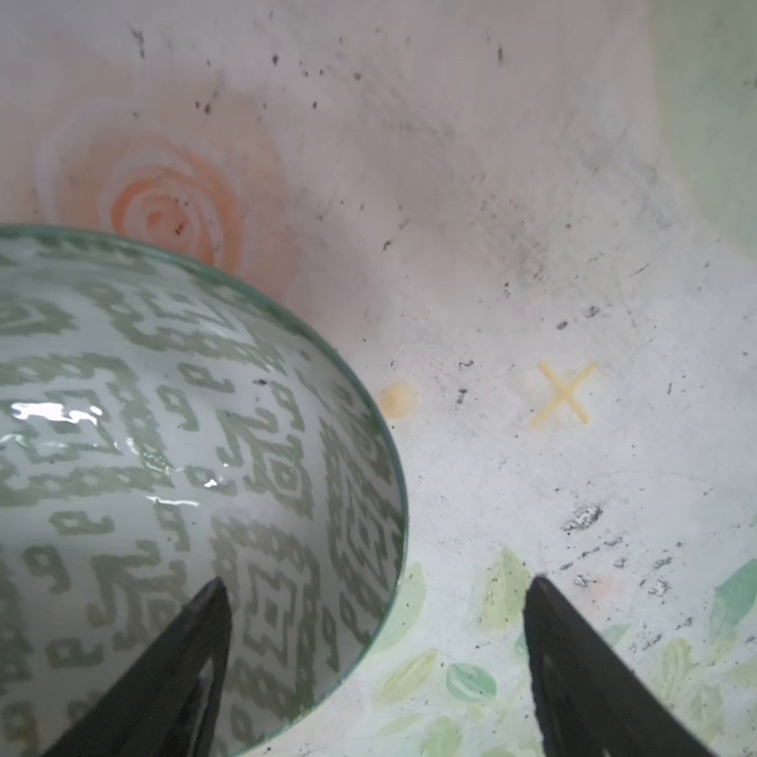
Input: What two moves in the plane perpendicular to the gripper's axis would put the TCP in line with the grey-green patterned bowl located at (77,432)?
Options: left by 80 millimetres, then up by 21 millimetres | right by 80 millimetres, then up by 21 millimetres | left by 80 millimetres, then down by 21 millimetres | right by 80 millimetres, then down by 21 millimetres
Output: left by 80 millimetres, then up by 21 millimetres
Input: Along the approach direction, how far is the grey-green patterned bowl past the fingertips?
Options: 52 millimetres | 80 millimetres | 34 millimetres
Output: 34 millimetres
